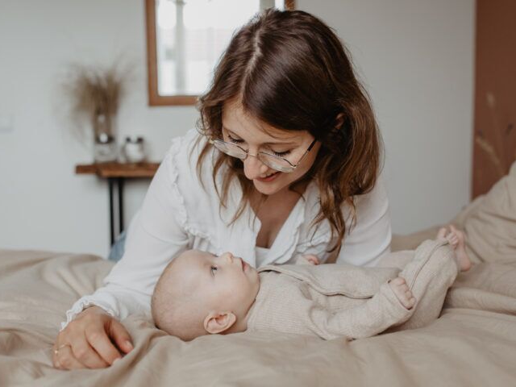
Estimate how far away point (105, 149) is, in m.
4.207
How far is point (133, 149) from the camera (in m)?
4.207
